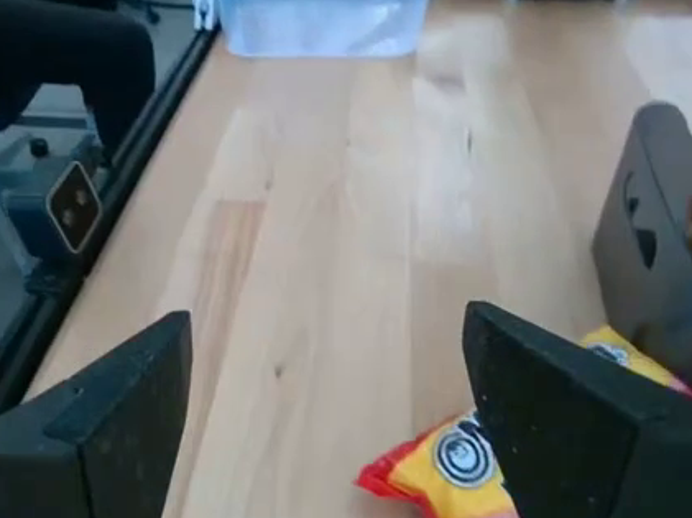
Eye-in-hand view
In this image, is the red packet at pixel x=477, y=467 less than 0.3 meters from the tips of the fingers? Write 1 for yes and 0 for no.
1

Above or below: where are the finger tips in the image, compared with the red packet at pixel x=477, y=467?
above

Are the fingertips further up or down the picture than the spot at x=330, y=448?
up

